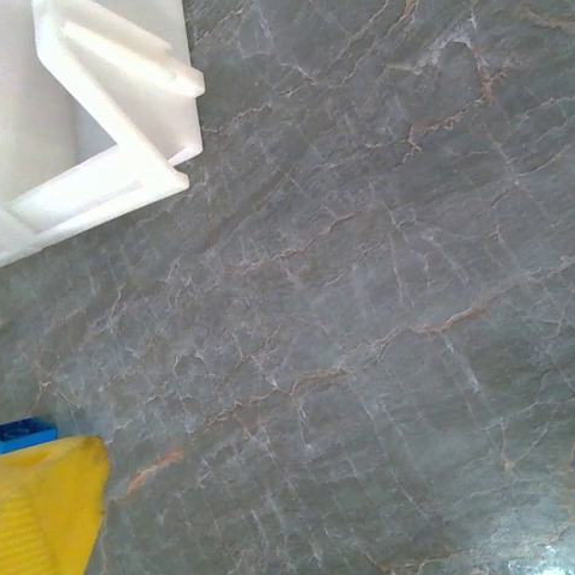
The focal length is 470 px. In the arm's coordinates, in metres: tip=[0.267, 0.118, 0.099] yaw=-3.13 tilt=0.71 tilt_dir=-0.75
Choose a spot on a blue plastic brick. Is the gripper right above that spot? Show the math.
Blue plastic brick: pixel (6, 437)
Where the gripper would land: (471, 386)
Error right in the image: about -0.279 m
Error up in the image: about -0.056 m
Image right, in the arm's axes = (cos(yaw), sin(yaw)) = (cos(-3.13), sin(-3.13)) = (-1.000, -0.012)
Image up, in the arm's axes = (-sin(yaw), cos(yaw)) = (0.012, -1.000)
Move = error right * image right + error up * image up = -0.279 * (-1.000, -0.012) + (-0.056) * (0.012, -1.000) = (0.278, 0.059) m
New position = tip + move = (0.267, 0.118) + (0.278, 0.059) = (0.545, 0.177) m
Length of the move = sqrt(0.278^2 + 0.059^2) = 0.284 m
Lined up (within 0.02 m)? 0.284 >= 0.02, so no
